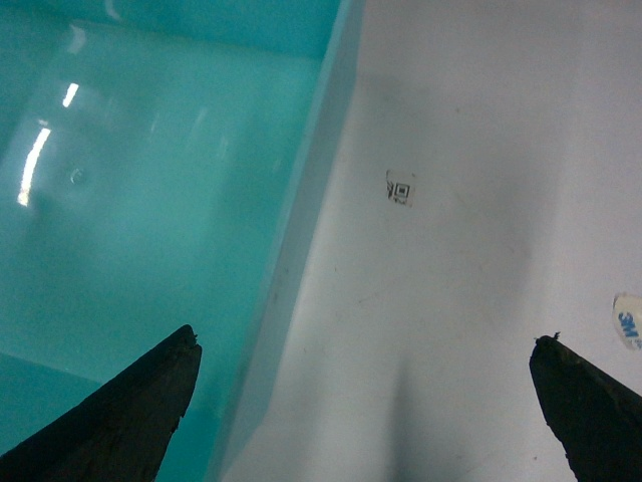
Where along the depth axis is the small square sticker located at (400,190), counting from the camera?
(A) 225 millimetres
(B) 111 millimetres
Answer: A
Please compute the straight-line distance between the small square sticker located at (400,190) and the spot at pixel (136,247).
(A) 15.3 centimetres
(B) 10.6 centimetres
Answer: A
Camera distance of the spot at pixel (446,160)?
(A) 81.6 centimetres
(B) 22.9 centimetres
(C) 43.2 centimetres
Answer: B
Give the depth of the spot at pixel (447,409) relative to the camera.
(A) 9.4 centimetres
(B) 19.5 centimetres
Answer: B
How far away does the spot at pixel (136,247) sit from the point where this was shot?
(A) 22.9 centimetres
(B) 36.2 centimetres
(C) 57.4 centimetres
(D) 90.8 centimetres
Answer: A
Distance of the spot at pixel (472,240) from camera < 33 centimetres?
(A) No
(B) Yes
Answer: B
